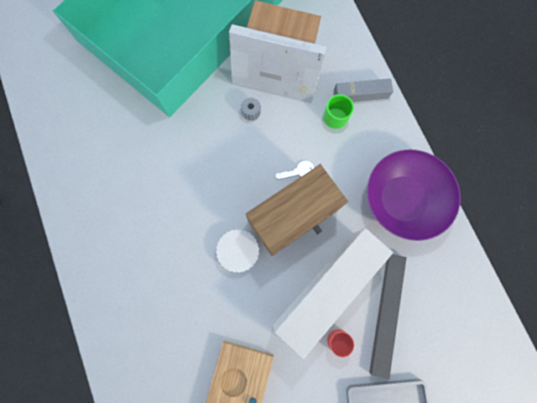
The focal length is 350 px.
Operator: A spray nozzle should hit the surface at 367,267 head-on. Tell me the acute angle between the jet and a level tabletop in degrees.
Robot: Approx. 90 deg
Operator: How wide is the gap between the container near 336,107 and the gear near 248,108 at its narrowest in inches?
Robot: Approx. 4 in
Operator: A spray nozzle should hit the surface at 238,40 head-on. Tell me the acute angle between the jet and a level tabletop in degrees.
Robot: Approx. 11 deg
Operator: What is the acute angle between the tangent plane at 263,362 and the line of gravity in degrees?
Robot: Approx. 90 deg
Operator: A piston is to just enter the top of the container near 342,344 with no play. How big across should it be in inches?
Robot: Approx. 1 in
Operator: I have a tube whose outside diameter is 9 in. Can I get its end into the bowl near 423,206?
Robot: No
